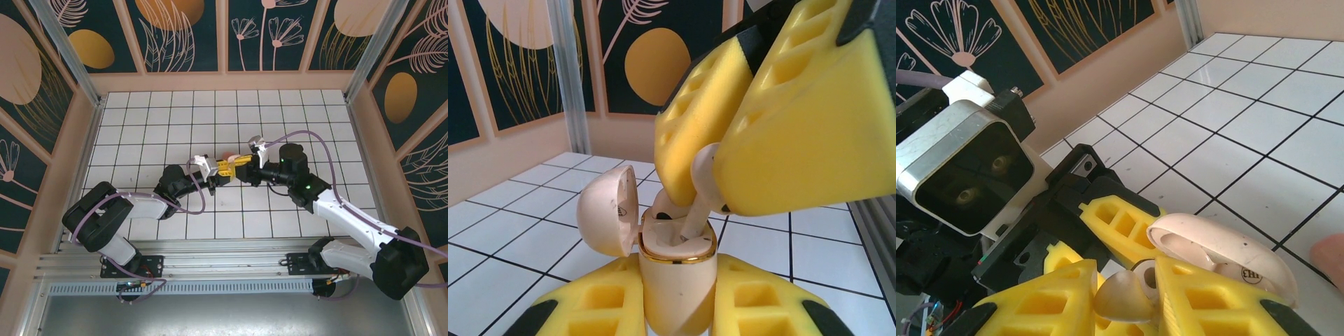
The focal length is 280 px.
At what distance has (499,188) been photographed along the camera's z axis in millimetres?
591

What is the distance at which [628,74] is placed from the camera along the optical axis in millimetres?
710

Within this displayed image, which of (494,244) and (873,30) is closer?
(873,30)

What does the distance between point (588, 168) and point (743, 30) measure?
625 mm

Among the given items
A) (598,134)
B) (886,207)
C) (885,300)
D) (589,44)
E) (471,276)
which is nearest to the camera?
(885,300)

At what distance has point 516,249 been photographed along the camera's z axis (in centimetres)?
40.5

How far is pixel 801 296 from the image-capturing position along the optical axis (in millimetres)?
63

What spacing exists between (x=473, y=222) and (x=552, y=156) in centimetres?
31.3

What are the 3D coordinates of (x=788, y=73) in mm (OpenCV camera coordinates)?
(28, -22, 64)

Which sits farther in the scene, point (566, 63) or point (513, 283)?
point (566, 63)

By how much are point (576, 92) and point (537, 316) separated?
78.7cm

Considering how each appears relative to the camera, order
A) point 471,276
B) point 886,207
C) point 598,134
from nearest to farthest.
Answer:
1. point 471,276
2. point 886,207
3. point 598,134

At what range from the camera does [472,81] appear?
1.747ft

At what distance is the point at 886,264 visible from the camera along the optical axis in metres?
0.369

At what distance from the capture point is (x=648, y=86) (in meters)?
0.704

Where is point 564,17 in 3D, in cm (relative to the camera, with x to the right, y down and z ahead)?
(-27.1, -38.6, 69.6)

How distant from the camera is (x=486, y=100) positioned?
0.565 m

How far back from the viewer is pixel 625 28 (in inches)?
26.34

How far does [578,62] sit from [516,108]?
0.213m

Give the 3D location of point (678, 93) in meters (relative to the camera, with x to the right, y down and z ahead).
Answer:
(0.003, -0.029, 0.105)

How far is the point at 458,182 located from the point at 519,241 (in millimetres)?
227

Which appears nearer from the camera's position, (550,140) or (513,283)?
(513,283)

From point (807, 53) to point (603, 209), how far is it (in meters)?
0.058
